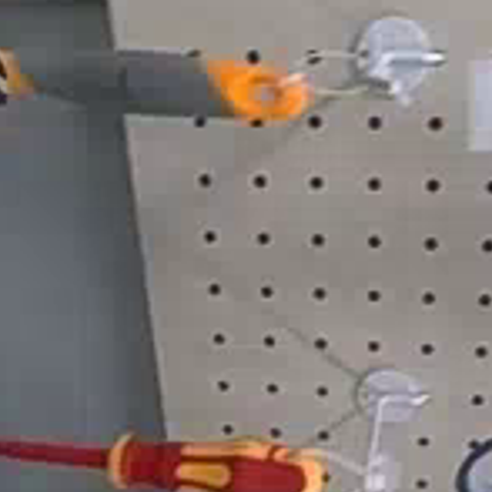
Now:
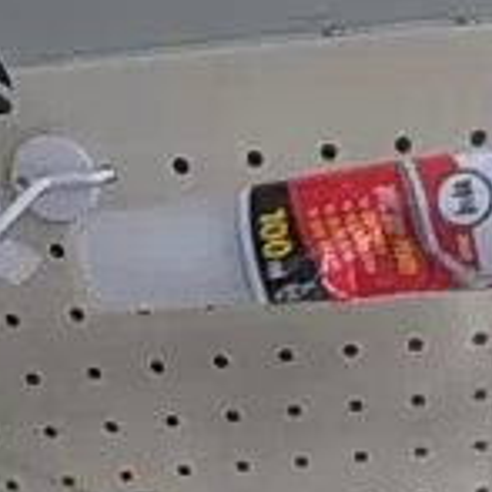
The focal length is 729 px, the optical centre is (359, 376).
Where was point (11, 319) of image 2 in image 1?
[316, 182]
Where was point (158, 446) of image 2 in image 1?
[411, 321]
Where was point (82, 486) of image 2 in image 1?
[331, 351]
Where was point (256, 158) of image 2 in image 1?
out of view
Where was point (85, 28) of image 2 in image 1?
out of view
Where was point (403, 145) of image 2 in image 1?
out of view
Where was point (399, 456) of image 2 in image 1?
out of view
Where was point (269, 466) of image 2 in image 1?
out of view
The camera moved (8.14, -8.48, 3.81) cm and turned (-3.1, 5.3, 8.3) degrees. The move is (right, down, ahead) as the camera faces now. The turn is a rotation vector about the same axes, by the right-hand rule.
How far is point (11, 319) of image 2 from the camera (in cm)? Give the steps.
Match in image 1: (316, 182)
Lens distortion: small
With the camera's turn undone = (316, 182) rotated by (3.1, -5.3, -8.3) degrees = (215, 150)
Parallax in x = 215 - 11 = 204 px
Pixels from centre = 215 - 359 = -144 px
Depth = (focal length * move right - pixels from centre * move ahead) / parallax = (729 * 8.14 - (-144) * 3.81) / 204 = (5934.06 - (-548.64)) / 204 = 6482.7 / 204 = 31.8 cm
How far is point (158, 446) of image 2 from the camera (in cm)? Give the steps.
Match in image 1: (411, 321)
Lens distortion: small
With the camera's turn undone = (411, 321) rotated by (3.1, -5.3, -8.3) degrees = (332, 279)
Parallax in x = 332 - 158 = 174 px
Pixels from centre = 332 - 359 = -27 px
Depth = (focal length * move right - pixels from centre * move ahead) / parallax = (729 * 8.14 - (-27) * 3.81) / 174 = (5934.06 - (-102.87)) / 174 = 6036.93 / 174 = 34.7 cm
